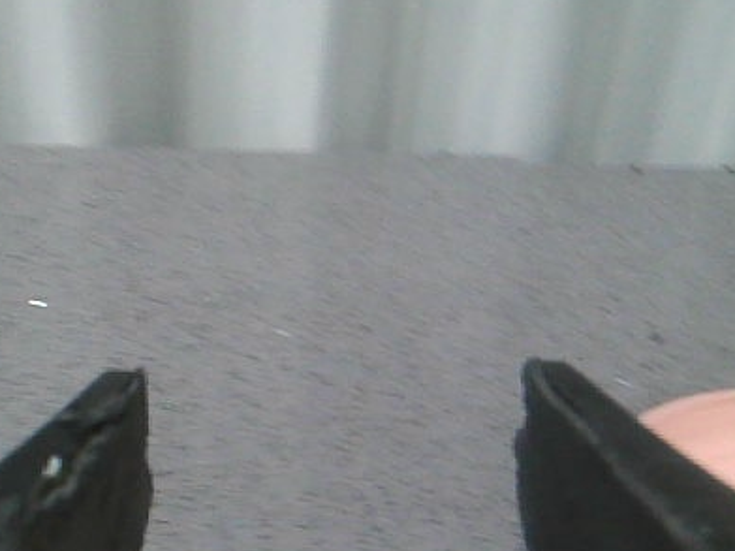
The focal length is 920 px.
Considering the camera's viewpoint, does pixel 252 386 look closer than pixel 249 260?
Yes

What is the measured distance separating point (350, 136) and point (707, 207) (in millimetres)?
236

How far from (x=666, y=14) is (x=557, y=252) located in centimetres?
17.8

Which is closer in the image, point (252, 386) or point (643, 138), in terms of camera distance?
point (252, 386)

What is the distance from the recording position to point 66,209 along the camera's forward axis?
53.2 cm

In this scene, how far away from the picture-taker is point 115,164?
588mm

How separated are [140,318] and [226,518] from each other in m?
0.135

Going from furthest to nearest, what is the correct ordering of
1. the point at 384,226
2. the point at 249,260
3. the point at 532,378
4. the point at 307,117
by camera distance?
1. the point at 307,117
2. the point at 384,226
3. the point at 249,260
4. the point at 532,378

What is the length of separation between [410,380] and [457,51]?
0.259m

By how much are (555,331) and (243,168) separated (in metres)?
0.238

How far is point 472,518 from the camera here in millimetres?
357

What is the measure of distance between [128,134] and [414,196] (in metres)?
0.197

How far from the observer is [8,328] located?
43.1cm

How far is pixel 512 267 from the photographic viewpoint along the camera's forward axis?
52.0cm

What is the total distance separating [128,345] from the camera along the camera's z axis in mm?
427

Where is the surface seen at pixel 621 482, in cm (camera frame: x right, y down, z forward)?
(2.3, 1.9, 8.8)

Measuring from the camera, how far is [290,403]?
40.3 centimetres

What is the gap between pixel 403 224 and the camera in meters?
0.552

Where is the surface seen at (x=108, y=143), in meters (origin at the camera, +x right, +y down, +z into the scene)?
(-0.174, -0.088, 0.613)

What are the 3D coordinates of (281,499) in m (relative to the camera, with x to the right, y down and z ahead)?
(-0.033, 0.084, 0.355)

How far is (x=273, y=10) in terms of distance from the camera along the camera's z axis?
0.566 meters

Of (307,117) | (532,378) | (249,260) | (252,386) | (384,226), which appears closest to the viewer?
(532,378)

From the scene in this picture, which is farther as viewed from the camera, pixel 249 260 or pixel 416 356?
pixel 249 260
